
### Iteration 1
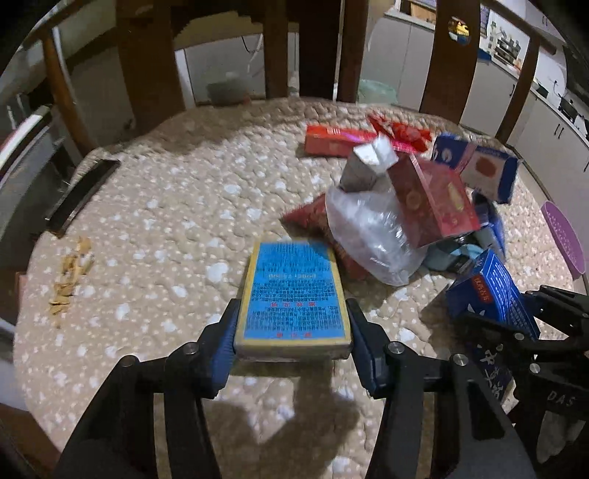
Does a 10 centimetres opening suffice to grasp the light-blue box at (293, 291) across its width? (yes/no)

Yes.


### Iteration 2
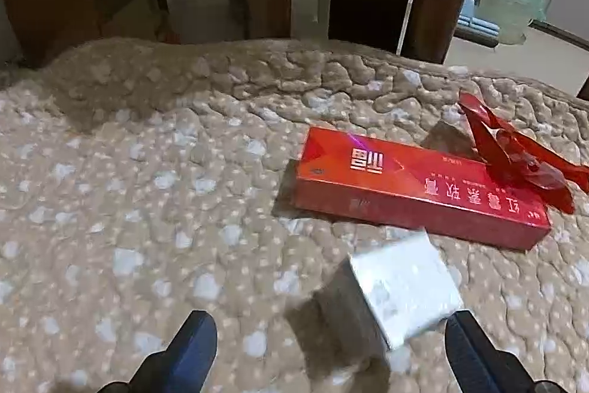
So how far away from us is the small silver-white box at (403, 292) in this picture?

~12.5 centimetres.

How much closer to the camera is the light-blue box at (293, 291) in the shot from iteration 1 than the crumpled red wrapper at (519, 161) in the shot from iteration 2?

6.0 centimetres.

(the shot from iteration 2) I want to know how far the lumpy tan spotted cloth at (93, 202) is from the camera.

~19.1 centimetres.

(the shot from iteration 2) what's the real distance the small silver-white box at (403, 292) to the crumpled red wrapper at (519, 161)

~10.9 centimetres.

